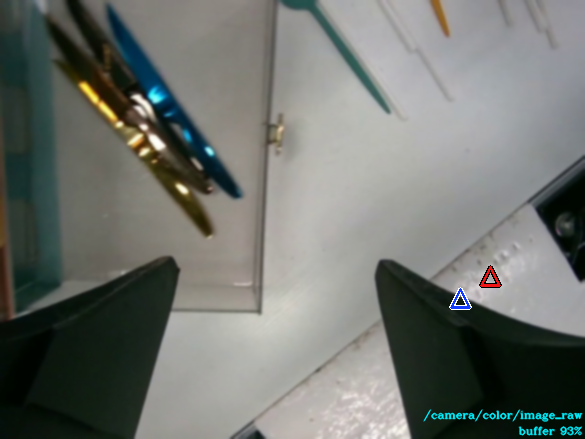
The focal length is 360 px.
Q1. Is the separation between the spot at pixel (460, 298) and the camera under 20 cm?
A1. yes

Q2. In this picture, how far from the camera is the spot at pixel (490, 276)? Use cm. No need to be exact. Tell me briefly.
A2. Looks like 41 cm.

